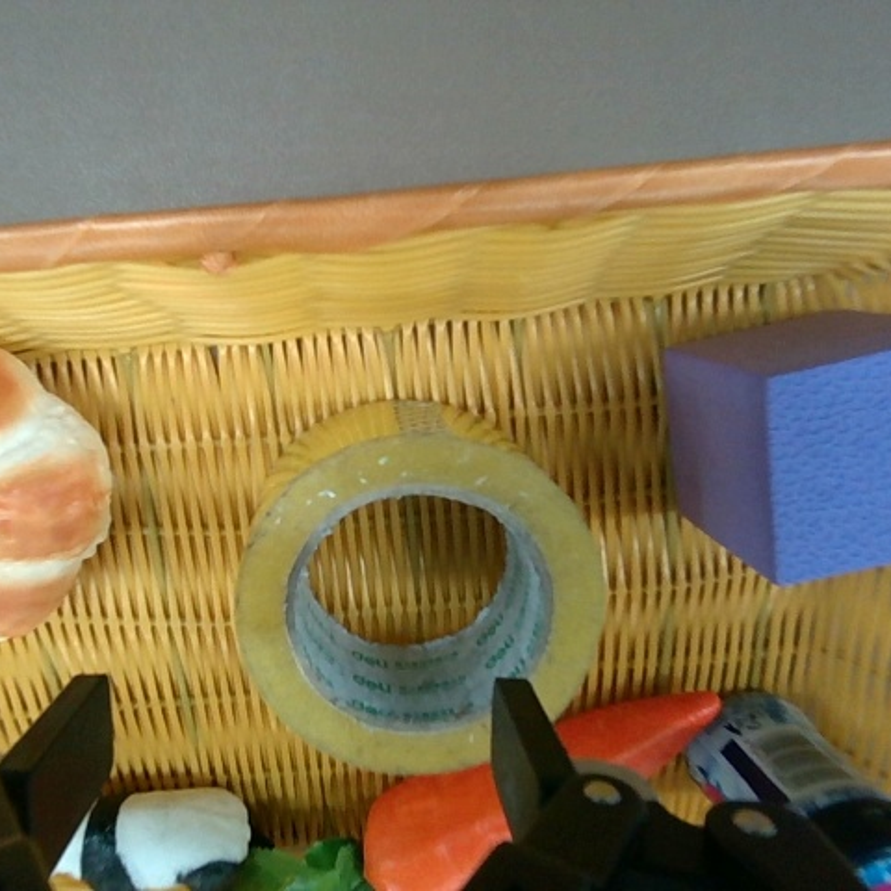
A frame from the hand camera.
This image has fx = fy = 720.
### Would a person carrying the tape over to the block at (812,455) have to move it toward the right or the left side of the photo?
Right.

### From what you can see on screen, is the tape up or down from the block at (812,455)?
Down.

